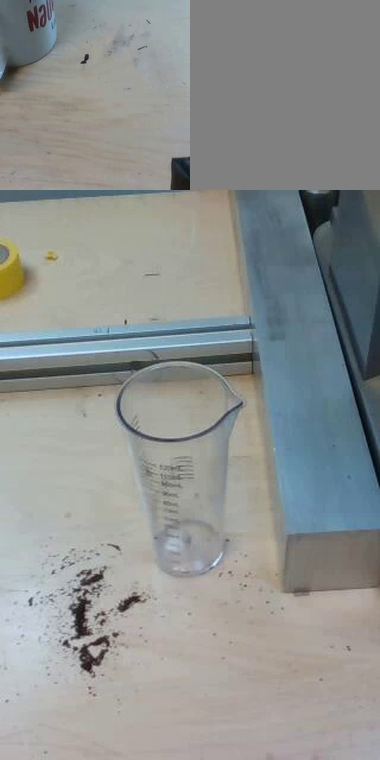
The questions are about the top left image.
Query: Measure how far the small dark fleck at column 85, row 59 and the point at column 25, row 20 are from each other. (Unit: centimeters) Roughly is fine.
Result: Somewhere around 7 centimeters.
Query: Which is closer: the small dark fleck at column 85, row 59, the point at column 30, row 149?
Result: Closer: the point at column 30, row 149
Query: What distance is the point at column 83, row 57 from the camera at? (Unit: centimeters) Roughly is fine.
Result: Looks like 37 centimeters.
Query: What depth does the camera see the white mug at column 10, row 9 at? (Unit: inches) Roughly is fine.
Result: Its depth is about 12 inches.
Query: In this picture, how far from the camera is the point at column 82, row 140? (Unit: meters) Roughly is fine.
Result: The point at column 82, row 140 sits about 0.31 meters away.
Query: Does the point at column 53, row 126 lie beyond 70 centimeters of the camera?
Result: No
